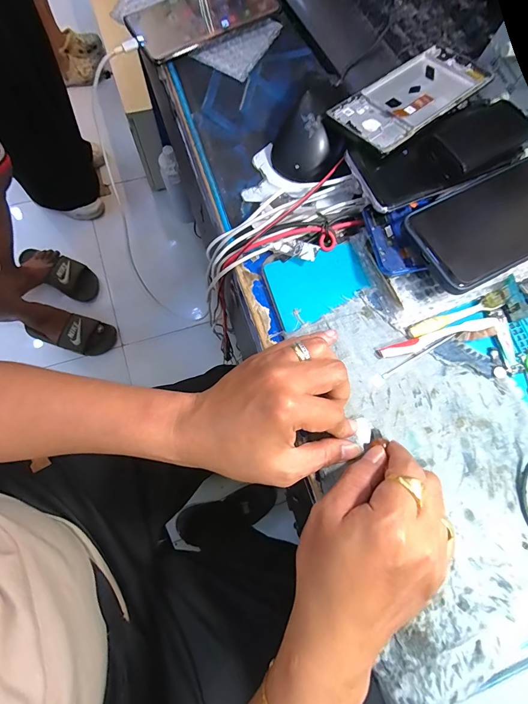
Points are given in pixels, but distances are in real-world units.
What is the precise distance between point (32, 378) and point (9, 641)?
7.56 inches

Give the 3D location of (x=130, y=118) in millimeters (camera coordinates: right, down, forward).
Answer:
(-387, -678, 987)

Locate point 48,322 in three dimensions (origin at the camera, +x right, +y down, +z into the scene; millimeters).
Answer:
(-643, -87, 1017)

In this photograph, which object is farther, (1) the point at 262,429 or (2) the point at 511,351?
(2) the point at 511,351

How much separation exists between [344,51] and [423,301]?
0.300m

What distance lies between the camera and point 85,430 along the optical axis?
0.257 meters

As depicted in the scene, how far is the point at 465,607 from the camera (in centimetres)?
25.0

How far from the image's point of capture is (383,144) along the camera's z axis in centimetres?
30.3

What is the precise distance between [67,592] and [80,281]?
3.318ft

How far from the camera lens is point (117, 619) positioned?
35.8 cm

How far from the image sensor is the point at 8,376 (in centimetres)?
27.1

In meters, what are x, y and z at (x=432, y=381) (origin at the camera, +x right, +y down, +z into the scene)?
(0.148, 0.025, 0.298)

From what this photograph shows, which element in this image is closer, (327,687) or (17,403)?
(327,687)

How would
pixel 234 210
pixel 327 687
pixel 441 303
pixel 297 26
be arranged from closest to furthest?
pixel 327 687
pixel 441 303
pixel 234 210
pixel 297 26

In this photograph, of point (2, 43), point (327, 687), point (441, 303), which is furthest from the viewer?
point (2, 43)

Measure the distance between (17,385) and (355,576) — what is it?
27.6 centimetres

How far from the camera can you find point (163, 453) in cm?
25.5

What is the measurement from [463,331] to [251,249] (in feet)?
0.668

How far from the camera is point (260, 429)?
230 mm

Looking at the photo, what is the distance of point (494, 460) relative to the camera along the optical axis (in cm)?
28.1

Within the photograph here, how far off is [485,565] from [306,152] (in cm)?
38.6

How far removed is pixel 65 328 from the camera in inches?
40.57
